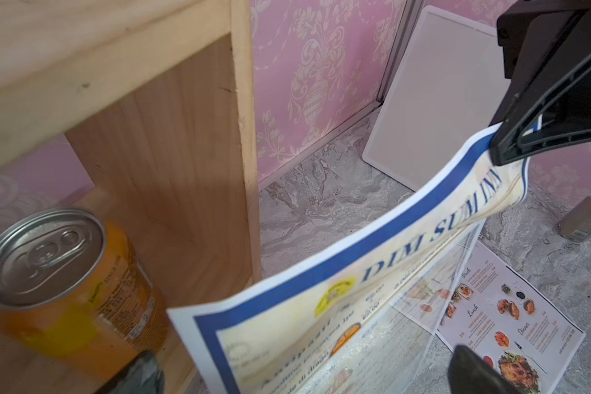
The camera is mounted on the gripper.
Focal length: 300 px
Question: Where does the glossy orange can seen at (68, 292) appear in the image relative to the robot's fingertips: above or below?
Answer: In the image, the glossy orange can seen at (68, 292) is above the robot's fingertips.

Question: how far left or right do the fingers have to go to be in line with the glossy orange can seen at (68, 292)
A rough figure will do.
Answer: Just about 11cm left.

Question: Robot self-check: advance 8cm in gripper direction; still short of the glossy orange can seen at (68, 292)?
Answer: No.

